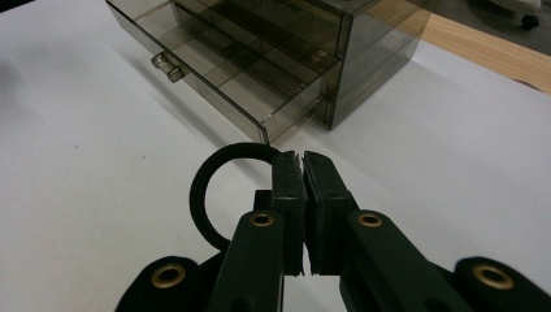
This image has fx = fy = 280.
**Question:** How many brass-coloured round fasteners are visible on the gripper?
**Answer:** There are four brass-coloured round fasteners visible.

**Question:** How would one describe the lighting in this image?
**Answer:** Somewhat dim and muted

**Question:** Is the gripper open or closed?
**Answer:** The gripper is closed or very nearly closed.

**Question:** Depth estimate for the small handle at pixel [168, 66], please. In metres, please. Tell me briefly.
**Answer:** The small handle at pixel [168, 66] is at a depth of 0.224 m.

